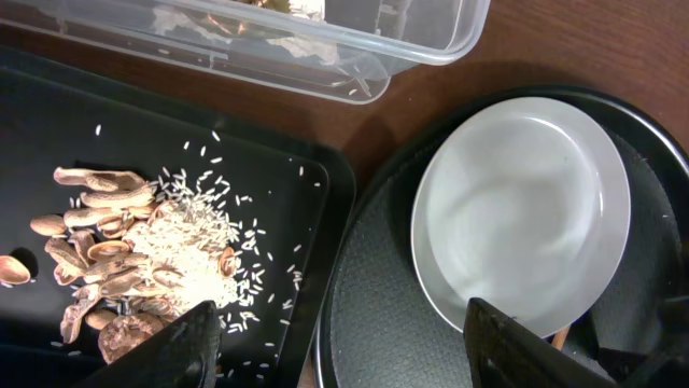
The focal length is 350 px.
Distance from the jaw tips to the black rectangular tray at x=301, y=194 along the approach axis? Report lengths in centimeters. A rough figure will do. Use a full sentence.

The approach-axis offset between the TCP and the black rectangular tray at x=301, y=194 is 15 cm.

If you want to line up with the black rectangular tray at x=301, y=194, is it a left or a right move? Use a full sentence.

The side of the gripper that the black rectangular tray at x=301, y=194 is on is the left.

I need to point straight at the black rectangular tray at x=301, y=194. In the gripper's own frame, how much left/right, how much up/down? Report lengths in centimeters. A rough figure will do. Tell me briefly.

Go 3 cm left and 4 cm down.

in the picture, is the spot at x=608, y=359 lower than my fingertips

Yes.

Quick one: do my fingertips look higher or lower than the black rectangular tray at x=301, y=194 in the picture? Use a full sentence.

The fingertips are lower in the picture.

